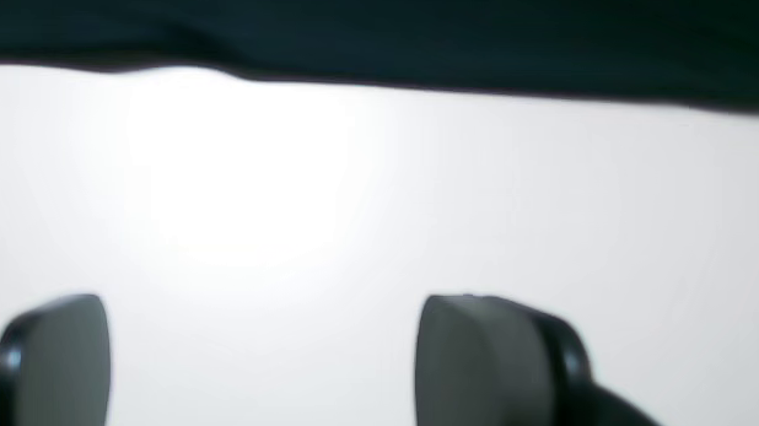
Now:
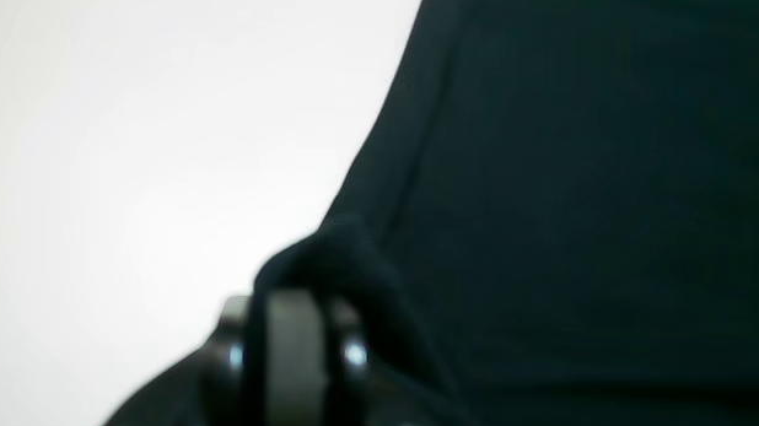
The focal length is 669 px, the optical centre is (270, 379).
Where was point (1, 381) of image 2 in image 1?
out of view
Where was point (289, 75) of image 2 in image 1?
out of view
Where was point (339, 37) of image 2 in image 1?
out of view
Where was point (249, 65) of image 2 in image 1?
out of view
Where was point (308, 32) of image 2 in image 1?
out of view
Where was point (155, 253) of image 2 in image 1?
out of view
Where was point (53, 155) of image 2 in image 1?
out of view
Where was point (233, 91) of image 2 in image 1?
out of view
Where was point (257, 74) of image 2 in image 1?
out of view
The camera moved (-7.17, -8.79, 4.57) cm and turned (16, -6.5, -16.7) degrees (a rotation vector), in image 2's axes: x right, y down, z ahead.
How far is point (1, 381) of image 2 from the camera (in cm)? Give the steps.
Match in image 1: out of view, so can't triangulate
Estimated depth ≈ 19.6 cm
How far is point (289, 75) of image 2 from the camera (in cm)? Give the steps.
Match in image 1: out of view, so can't triangulate
Estimated depth ≈ 25.9 cm
